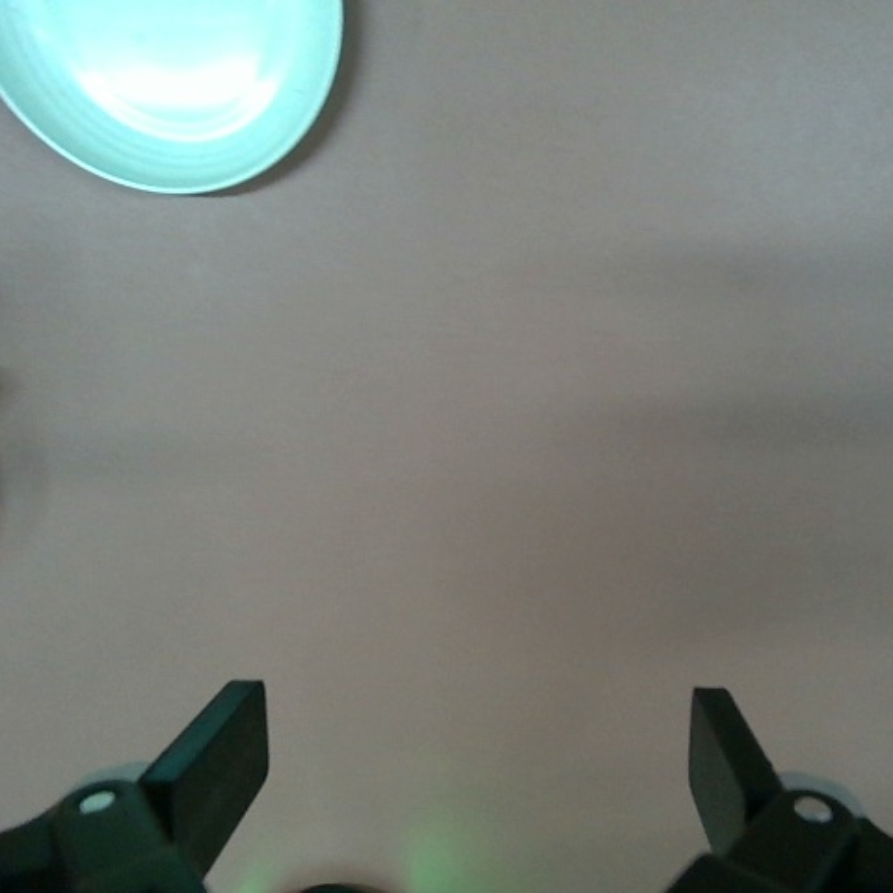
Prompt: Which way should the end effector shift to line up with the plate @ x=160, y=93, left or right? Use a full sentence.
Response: Relative to my fingers, the plate @ x=160, y=93 is on my left.

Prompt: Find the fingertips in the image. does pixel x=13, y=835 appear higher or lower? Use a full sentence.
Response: In the image, pixel x=13, y=835 appears lower than the fingertips.

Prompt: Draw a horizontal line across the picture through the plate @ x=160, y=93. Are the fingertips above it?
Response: No.

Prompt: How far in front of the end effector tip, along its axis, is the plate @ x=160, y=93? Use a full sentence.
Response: In the gripper's forward direction, the gap from the tips to the plate @ x=160, y=93 measures 26.7 cm.

